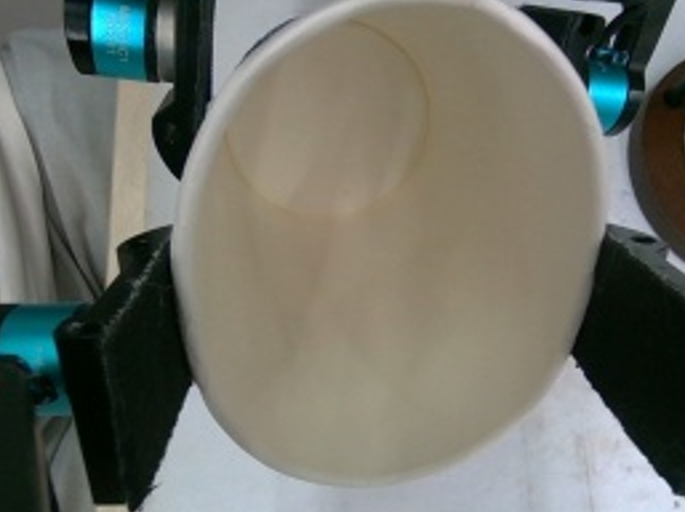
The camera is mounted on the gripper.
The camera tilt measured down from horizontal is 73 deg.
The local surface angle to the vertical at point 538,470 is 90 deg.
